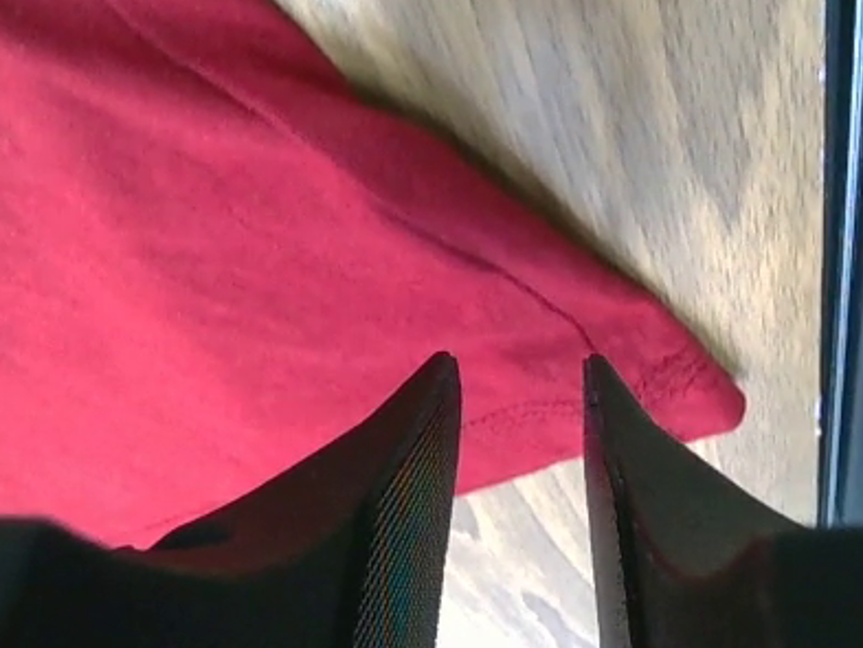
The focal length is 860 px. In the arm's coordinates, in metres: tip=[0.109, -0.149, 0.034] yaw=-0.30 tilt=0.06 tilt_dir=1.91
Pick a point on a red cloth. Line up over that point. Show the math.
Red cloth: pixel (148, 260)
Going straight down, the gripper lands at: (523, 274)
Gap right in the image ≈ -0.071 m
Gap up in the image ≈ 0.003 m
Image right, in the arm's axes = (cos(yaw), sin(yaw)) = (cos(-0.30), sin(-0.30)) = (0.955, -0.296)
Image up, in the arm's axes = (-sin(yaw), cos(yaw)) = (0.296, 0.955)
Move = gap right × image right + gap up × image up = -0.071 × (0.955, -0.296) + 0.003 × (0.296, 0.955) = (-0.067, 0.024) m
New position = tip + move = (0.109, -0.149) + (-0.067, 0.024) = (0.042, -0.125) m
Distance to move = √((-0.067)² + 0.024²) = 0.071 m
Lined up to begin with (within 0.02 m)? 0.071 ≥ 0.02, so no
